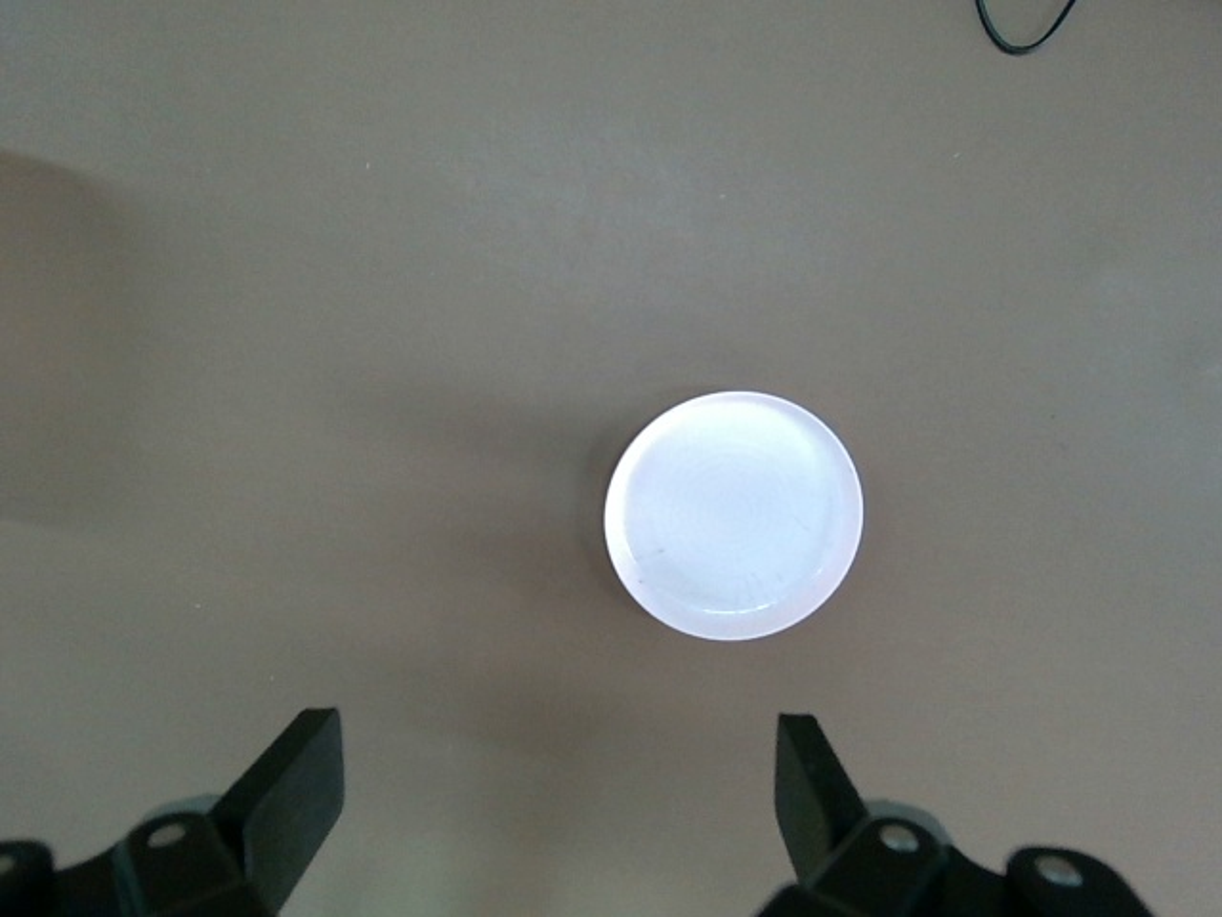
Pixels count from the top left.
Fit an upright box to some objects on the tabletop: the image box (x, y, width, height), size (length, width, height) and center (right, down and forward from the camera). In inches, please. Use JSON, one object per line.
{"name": "white plate", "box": [603, 392, 260, 248], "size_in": [7.1, 7.1, 0.6], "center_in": [3.5, 1.7, 21.2]}

